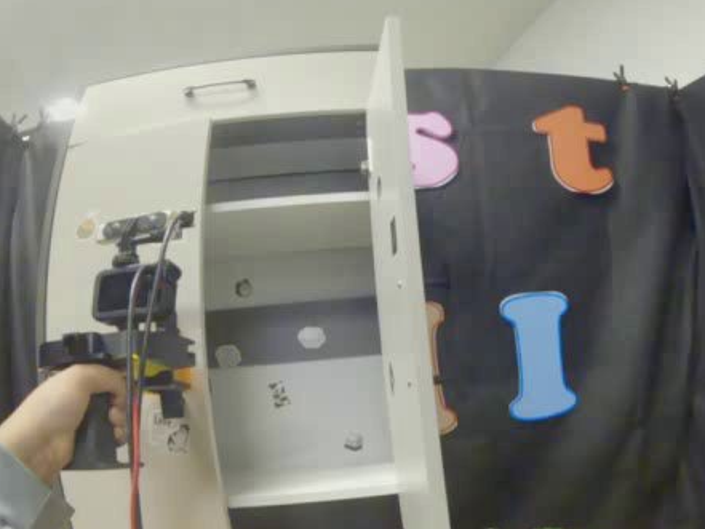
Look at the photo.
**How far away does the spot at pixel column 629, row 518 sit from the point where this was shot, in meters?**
About 0.943 meters from the camera.

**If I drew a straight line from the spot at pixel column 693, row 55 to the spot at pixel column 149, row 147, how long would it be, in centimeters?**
Around 140.5 centimeters, point to point.

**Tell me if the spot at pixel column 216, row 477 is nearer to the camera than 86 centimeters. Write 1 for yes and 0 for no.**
1

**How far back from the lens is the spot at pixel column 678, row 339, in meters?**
It's roughly 1.012 meters from the lens.

